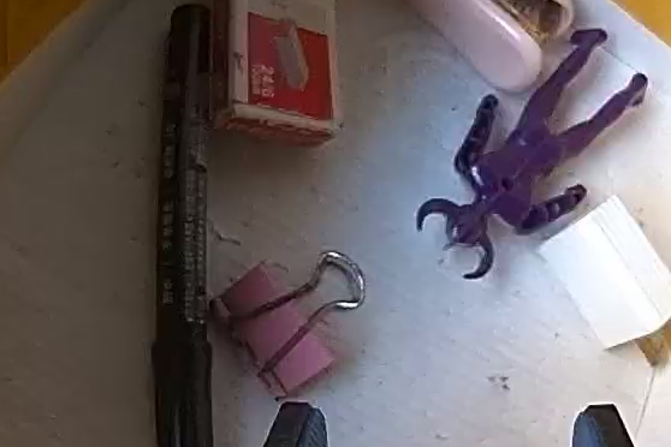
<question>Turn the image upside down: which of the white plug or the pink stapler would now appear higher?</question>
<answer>the white plug</answer>
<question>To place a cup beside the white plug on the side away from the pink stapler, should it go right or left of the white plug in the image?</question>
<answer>right</answer>
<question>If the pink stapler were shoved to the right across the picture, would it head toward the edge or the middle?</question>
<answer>the edge</answer>
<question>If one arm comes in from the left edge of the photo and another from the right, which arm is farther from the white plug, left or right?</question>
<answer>left</answer>
